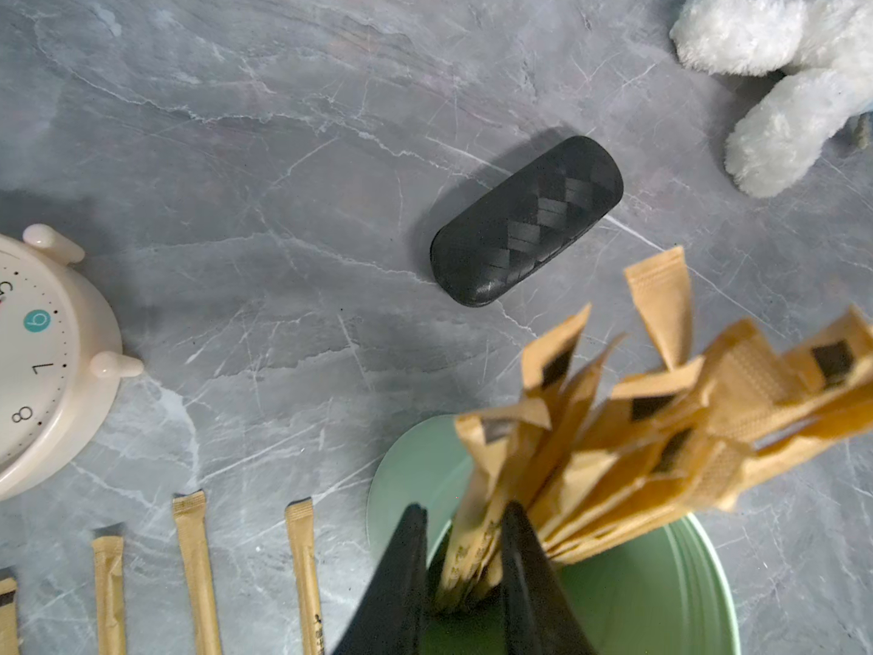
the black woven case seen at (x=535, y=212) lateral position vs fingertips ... Right: 4.3 cm
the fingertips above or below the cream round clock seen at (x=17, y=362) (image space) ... Below
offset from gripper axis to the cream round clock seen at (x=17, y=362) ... Left: 21.3 cm; down: 2.6 cm
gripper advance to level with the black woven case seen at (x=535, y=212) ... 20.2 cm
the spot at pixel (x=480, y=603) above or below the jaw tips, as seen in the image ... Below
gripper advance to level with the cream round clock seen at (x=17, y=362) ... 9.5 cm
